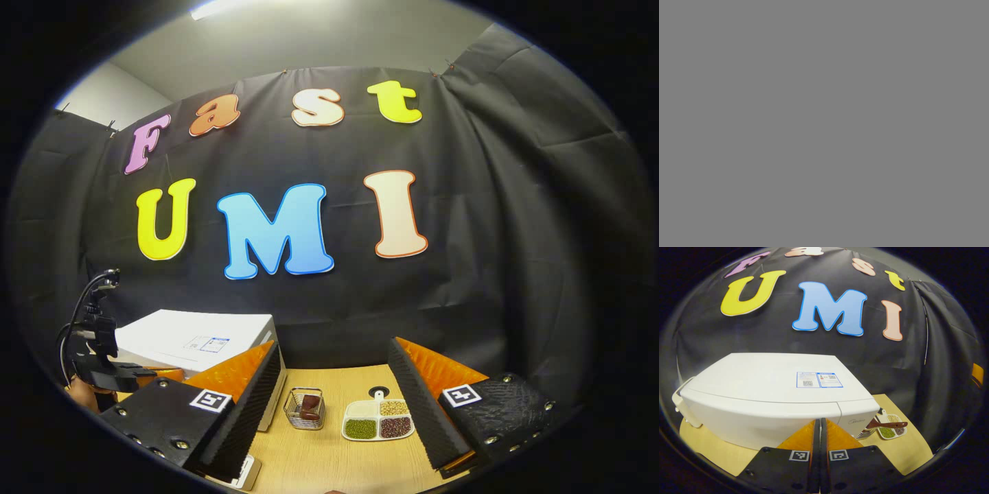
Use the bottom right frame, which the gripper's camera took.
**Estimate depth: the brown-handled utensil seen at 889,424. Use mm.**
Somewhere near 251 mm.

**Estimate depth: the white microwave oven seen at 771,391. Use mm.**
Somewhere near 171 mm.

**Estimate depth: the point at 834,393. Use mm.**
Somewhere near 195 mm.

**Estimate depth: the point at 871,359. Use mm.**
Somewhere near 579 mm.

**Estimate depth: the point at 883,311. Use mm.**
Somewhere near 481 mm.

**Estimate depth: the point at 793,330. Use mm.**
Somewhere near 464 mm.

